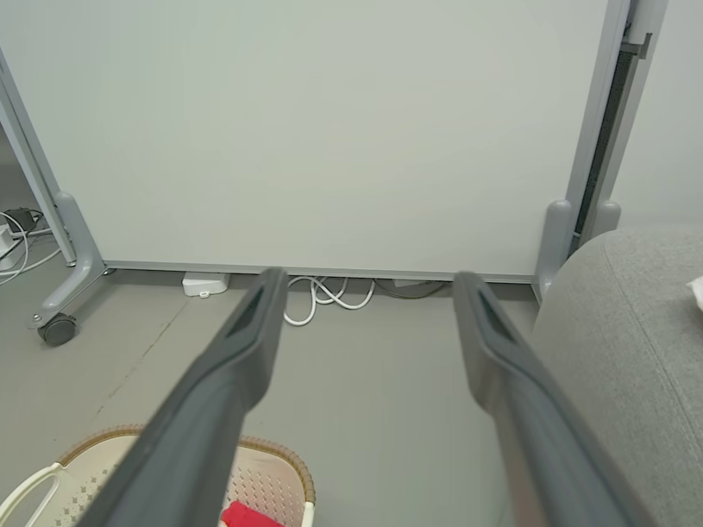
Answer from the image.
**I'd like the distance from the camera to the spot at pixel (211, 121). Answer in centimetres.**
I'd say 72.1 cm.

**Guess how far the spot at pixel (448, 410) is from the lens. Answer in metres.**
The spot at pixel (448, 410) sits about 0.658 m away.

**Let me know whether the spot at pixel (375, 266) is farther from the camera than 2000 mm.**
No

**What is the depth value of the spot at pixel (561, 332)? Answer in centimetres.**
Around 41.8 cm.

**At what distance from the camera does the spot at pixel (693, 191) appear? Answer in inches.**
Its depth is about 25.6 in.

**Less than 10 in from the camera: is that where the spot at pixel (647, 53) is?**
No

